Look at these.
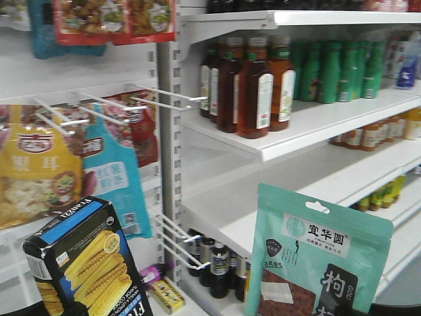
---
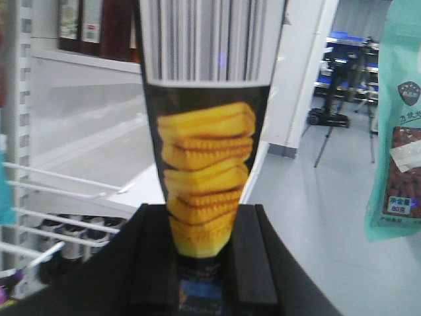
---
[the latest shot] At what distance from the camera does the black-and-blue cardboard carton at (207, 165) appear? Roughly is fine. 76 mm
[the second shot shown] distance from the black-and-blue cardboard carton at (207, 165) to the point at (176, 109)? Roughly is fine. 15 mm
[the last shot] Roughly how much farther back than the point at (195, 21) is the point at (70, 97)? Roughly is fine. 653 mm
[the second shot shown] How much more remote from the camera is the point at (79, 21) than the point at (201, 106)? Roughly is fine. 647 mm
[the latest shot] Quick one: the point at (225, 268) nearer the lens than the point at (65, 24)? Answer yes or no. yes
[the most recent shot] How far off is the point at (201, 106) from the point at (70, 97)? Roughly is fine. 729 mm
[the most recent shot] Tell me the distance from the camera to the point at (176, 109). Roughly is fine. 72 mm
